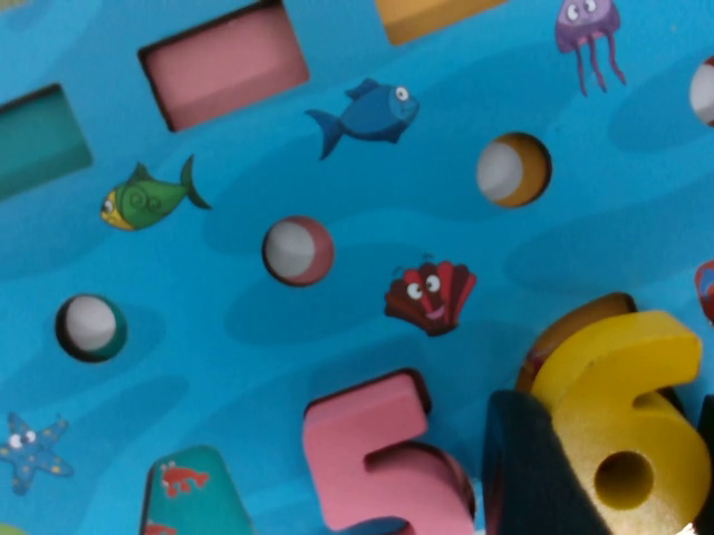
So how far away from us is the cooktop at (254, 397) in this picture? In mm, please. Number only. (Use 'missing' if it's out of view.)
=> missing
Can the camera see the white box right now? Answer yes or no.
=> No.
